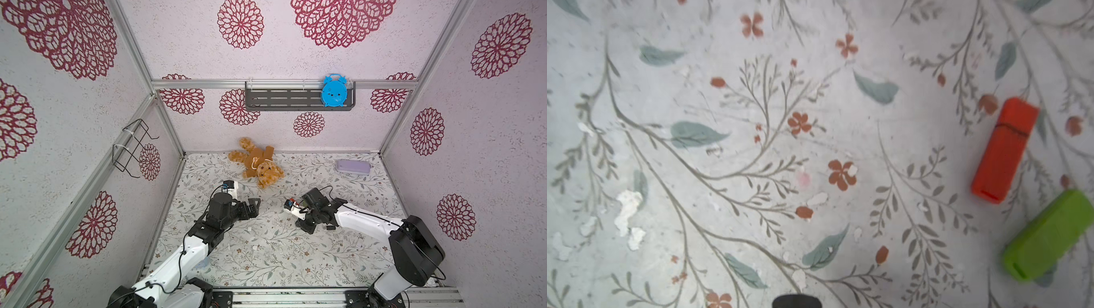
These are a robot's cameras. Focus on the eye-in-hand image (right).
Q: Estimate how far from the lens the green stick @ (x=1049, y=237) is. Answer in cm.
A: Its depth is about 14.8 cm.
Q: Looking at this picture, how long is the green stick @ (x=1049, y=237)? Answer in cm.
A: Probably 6.0 cm.
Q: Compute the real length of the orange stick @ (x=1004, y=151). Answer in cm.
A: Looks like 5.6 cm.
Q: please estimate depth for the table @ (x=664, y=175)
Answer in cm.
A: About 14.9 cm.
